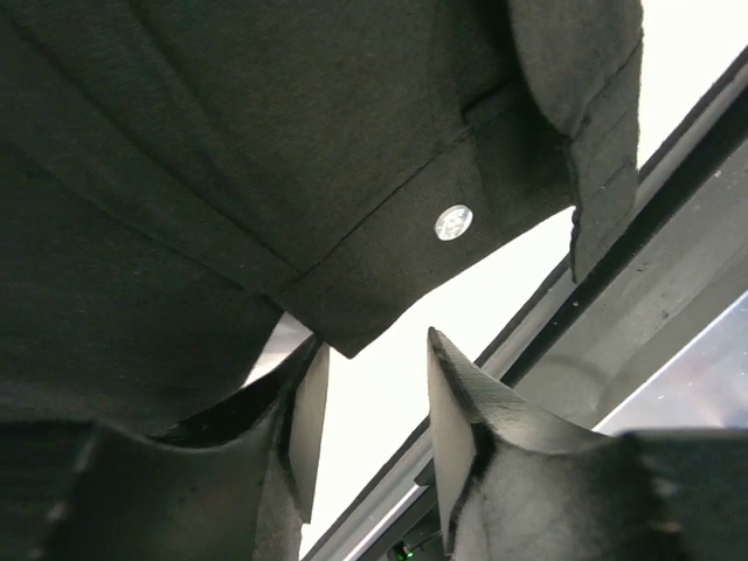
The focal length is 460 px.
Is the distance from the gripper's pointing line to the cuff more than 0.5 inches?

Yes.

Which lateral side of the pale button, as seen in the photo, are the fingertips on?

Left.

